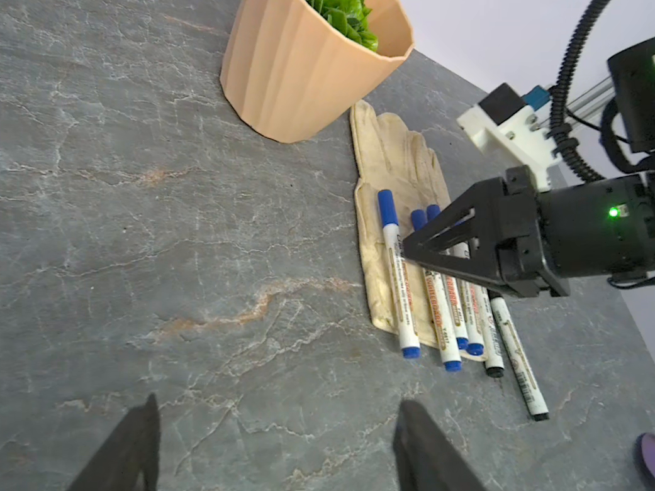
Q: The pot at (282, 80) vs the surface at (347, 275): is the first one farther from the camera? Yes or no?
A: no
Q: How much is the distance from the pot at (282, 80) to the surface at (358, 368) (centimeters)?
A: 20.5 centimeters
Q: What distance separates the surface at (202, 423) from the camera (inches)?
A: 9.5 inches
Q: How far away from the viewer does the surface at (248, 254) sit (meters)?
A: 0.307 meters
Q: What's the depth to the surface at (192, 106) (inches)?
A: 12.9 inches
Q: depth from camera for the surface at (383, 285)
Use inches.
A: 14.4 inches
